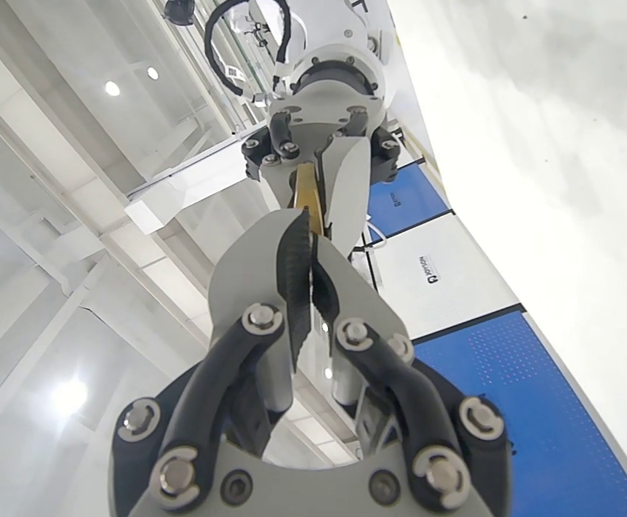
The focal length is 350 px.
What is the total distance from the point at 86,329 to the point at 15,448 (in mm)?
1168

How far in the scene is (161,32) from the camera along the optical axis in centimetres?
496.4

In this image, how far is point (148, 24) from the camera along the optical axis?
478.6 cm

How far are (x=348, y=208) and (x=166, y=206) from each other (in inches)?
168.22

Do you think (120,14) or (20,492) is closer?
(20,492)

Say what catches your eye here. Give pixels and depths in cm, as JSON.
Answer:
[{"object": "key", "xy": [307, 193], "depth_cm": 15.2}]

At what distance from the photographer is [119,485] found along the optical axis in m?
0.063

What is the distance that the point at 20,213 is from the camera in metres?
3.456

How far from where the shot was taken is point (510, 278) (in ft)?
1.783

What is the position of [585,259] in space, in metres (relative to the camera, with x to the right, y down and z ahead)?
(0.234, 0.002, 0.286)

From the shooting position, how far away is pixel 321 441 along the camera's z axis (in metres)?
5.614

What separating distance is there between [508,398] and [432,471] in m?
2.470

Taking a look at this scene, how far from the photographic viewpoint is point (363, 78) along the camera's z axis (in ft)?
0.847

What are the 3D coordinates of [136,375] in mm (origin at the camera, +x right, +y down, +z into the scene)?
(-2053, 1357, 4080)

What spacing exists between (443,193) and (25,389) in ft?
14.794

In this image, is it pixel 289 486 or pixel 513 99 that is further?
pixel 513 99

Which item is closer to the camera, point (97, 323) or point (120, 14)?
point (97, 323)

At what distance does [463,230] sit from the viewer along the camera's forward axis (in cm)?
332.4
